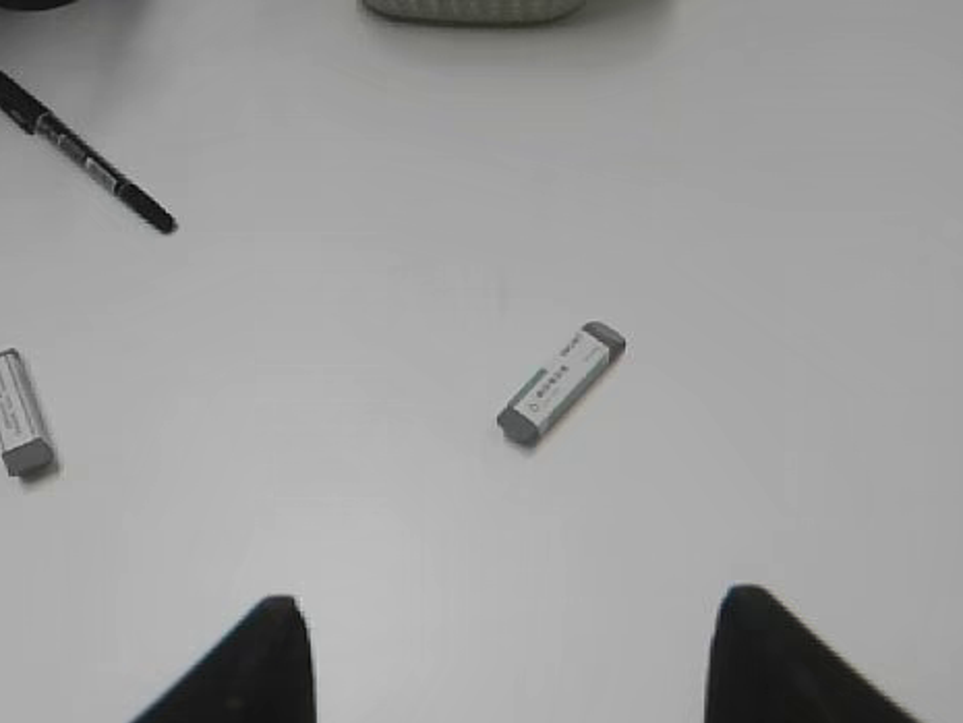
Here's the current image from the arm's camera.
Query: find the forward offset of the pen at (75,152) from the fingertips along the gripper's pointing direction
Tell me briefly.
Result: Approximately 37.8 centimeters.
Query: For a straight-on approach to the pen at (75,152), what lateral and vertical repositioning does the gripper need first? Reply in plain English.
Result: Needs 18.9 centimeters left and 0.9 centimeters up to point at the pen at (75,152).
